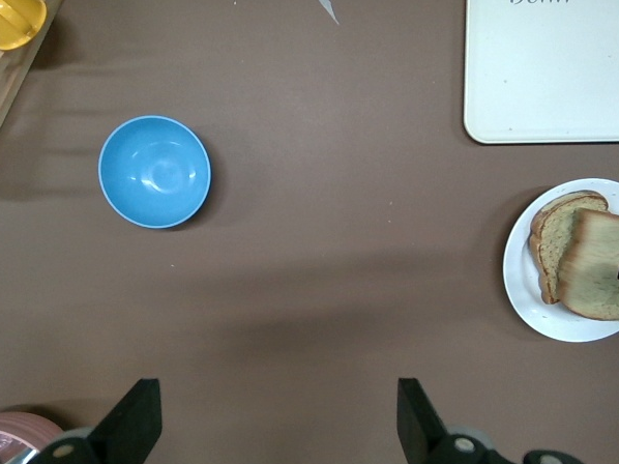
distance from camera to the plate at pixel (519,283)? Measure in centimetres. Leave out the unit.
55
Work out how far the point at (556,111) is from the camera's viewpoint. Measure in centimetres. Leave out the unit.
54
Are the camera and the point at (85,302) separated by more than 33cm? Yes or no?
Yes.
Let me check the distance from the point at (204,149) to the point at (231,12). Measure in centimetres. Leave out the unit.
18
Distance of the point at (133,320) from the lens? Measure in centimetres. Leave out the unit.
55
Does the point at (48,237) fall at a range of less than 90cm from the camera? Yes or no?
Yes.
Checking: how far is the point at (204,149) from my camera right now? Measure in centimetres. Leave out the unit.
48
